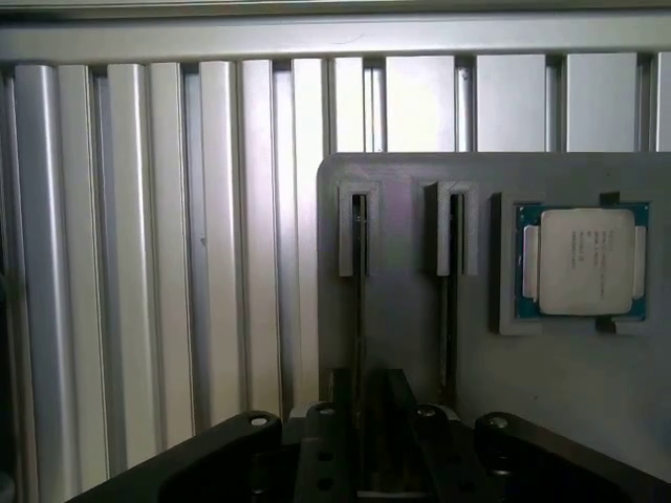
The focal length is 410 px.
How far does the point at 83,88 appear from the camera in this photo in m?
0.178

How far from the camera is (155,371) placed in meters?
0.183

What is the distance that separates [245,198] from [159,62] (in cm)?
7.0

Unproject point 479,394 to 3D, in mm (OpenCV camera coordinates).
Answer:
(62, 59, 177)

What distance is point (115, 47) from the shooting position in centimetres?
17.6

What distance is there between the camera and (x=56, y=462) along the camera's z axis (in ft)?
0.605

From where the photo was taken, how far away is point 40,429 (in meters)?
0.184

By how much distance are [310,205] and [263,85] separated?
0.056 meters

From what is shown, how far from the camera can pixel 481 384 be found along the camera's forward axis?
17.6cm

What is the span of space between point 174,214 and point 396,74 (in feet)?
0.374

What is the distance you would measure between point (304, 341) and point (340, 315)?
20 millimetres

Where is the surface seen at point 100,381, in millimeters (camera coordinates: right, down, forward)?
(-105, 56, 183)

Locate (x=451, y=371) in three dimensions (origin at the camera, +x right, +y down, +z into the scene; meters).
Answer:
(0.050, 0.049, 0.175)

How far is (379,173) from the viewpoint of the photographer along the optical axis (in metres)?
0.172

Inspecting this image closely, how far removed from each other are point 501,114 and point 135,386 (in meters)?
0.200

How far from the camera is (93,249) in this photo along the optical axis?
0.181 m

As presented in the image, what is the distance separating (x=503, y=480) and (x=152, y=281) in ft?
0.508

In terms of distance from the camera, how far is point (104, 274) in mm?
183
